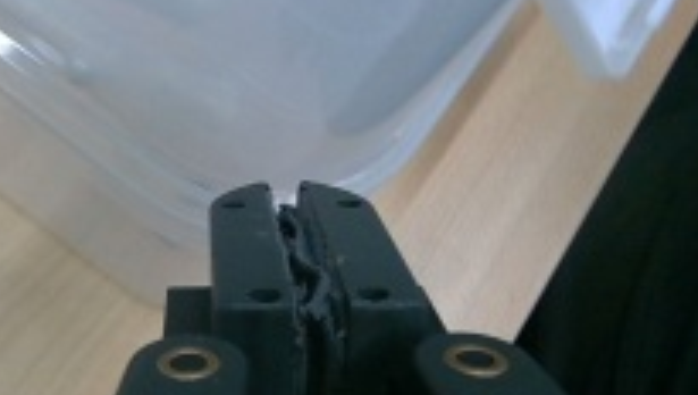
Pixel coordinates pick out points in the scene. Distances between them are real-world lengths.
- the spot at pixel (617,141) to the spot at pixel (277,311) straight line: 25.7 centimeters
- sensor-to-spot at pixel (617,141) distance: 31.3 centimeters
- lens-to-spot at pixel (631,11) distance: 24.5 centimeters
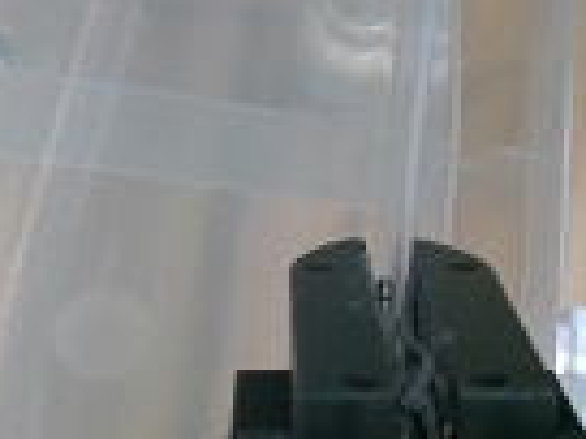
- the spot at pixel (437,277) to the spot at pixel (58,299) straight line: 14.7 centimeters
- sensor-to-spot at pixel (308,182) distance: 24.5 centimeters
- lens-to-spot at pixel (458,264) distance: 11.4 centimeters
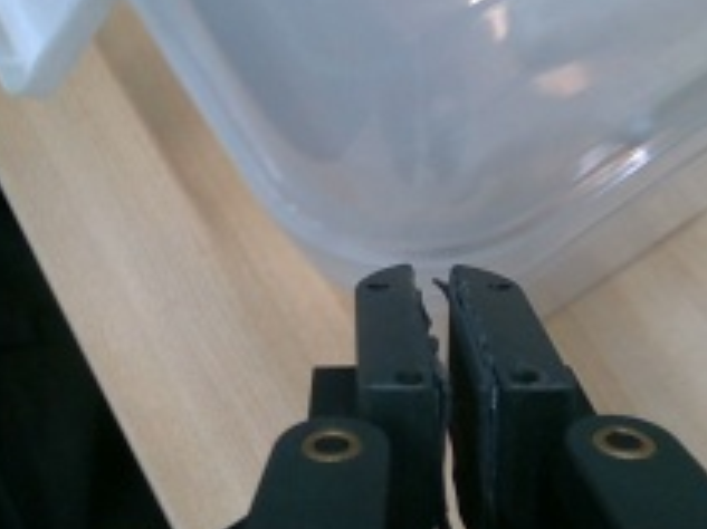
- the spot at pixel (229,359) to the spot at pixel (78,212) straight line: 8.1 centimeters
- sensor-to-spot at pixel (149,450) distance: 23.2 centimeters
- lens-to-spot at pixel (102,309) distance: 25.1 centimeters
